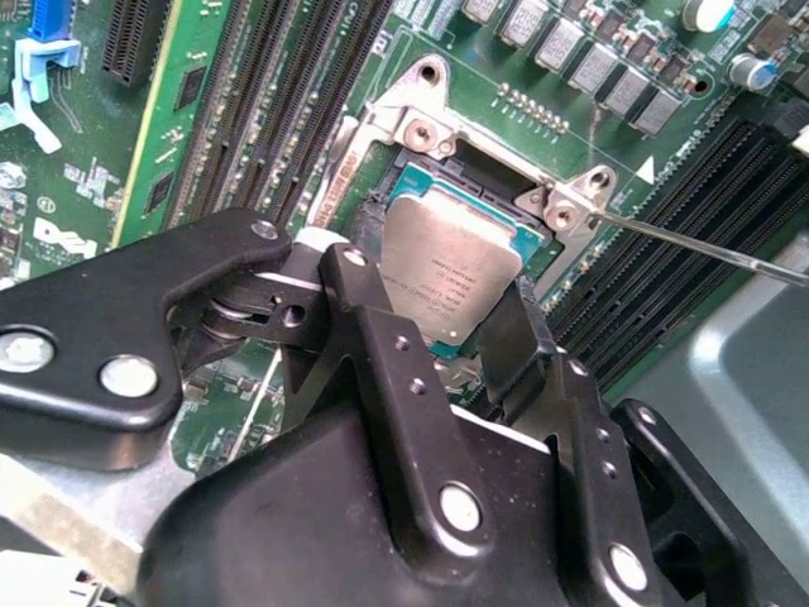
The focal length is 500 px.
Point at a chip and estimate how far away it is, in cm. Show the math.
Position in the image: (161, 189)
Edge pixels: (153, 210), (165, 174)
Apparent size = sqrt((165 - 153)**2 + (210 - 174)**2) = 38 px
Physical size ~ 1.0 cm
Distance from the camera = focal length * physical size / apparent size = 500 * 1.0 / 38 = 13.2 cm
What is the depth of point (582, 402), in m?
0.103
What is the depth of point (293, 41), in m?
0.121
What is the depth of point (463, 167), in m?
0.137
